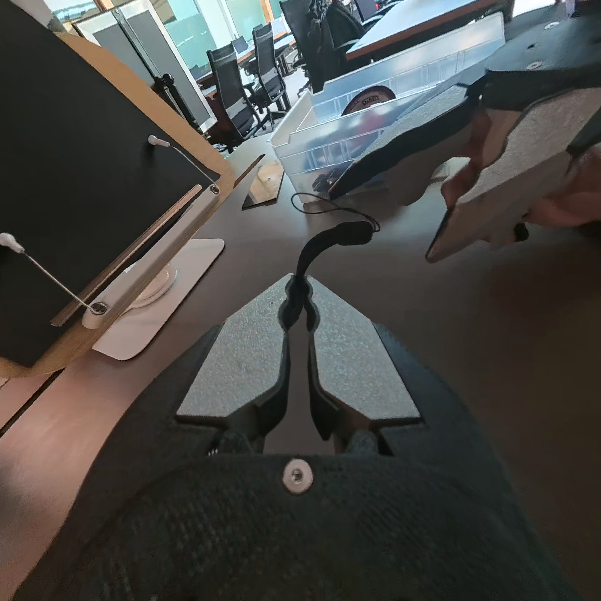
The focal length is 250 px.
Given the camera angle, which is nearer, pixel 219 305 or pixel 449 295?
pixel 449 295

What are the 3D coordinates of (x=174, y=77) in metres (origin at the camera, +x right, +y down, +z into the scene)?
(-0.373, -0.661, 0.748)

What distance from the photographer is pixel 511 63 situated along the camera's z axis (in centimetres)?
14.1

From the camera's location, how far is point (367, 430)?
0.063 m

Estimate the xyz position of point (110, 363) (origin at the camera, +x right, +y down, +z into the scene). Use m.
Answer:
(-0.242, 0.080, 0.321)

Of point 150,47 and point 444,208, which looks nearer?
point 444,208

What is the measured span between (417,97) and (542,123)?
0.195 metres

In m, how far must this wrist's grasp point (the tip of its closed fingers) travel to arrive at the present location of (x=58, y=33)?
0.407

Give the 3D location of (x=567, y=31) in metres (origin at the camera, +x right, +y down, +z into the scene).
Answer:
(0.141, -0.142, 0.134)

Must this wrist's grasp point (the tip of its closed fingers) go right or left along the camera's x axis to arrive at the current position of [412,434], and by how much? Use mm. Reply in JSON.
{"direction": "right", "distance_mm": 27}

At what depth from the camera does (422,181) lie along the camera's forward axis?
190 mm

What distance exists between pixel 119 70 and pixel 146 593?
1.526 feet

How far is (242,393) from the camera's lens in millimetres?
70

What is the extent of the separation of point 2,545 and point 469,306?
0.438 m

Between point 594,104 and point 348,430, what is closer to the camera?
point 348,430

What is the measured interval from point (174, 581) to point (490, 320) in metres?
0.225

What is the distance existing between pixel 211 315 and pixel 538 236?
33.8 cm

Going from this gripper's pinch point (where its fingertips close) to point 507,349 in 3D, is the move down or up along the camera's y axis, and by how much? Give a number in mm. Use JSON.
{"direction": "down", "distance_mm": 48}

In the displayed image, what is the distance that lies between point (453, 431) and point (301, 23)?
7.755 feet

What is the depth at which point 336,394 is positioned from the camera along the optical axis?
0.230 feet

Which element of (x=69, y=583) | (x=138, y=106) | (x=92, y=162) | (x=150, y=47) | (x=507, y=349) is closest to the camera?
(x=69, y=583)

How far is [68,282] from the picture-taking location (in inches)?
8.91

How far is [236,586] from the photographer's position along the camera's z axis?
0.038m

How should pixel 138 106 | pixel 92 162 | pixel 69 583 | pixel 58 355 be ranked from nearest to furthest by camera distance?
pixel 69 583, pixel 58 355, pixel 92 162, pixel 138 106

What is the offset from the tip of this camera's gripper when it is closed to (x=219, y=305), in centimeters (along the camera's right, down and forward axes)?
(-10.1, 2.0, 16.5)

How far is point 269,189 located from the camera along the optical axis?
1.584 ft

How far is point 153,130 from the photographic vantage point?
0.312 meters
